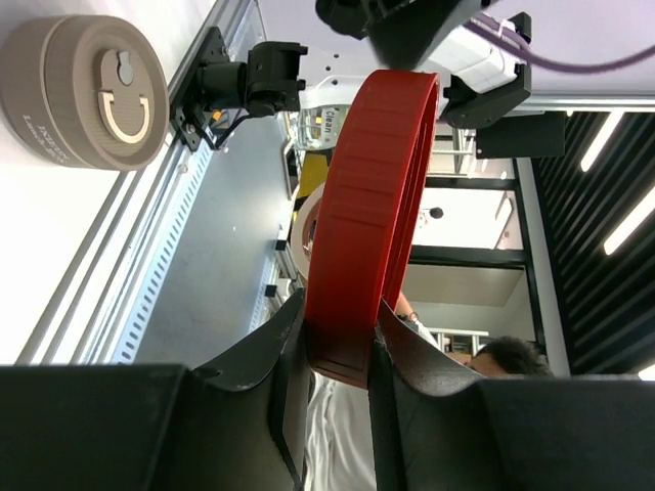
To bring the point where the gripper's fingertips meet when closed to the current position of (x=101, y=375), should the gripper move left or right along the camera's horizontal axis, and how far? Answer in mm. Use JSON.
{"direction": "left", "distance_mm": 21}

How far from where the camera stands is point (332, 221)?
0.337 feet

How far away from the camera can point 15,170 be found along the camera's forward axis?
0.29 m

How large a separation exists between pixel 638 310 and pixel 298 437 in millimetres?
3522

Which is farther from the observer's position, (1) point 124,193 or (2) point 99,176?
(1) point 124,193

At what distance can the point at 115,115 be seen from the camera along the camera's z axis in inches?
12.06

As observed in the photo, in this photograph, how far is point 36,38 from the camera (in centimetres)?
27.0

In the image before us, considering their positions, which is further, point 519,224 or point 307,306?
point 519,224

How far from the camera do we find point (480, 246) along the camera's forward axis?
4.64 meters

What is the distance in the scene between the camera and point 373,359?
4.17 inches

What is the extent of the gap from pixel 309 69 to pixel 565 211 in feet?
13.74

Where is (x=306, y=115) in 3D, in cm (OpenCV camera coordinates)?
(-6.7, -33.8, 102.9)

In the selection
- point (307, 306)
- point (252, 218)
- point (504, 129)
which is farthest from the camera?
point (504, 129)

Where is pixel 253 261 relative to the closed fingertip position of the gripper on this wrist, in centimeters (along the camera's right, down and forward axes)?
(-16.6, 1.2, 68.1)

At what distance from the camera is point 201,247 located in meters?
0.59

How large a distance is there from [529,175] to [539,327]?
1.79 meters

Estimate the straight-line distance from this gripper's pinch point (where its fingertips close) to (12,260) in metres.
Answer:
0.28

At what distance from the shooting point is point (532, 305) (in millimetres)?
4144

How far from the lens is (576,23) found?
0.72 m

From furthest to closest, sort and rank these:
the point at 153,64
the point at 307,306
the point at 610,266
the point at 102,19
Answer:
the point at 610,266, the point at 153,64, the point at 102,19, the point at 307,306

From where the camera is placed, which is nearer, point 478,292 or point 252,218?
point 252,218

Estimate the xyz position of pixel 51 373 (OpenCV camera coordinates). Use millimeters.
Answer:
(-25, 11, 35)

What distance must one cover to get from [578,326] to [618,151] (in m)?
1.56

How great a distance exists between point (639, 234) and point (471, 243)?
1926 millimetres

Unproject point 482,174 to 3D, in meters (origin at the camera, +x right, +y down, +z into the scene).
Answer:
(1.864, -0.893, 4.957)

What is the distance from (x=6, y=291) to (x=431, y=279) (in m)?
4.52

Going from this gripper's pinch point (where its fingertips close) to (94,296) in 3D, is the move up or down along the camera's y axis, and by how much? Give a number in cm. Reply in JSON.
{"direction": "down", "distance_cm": 2.9}
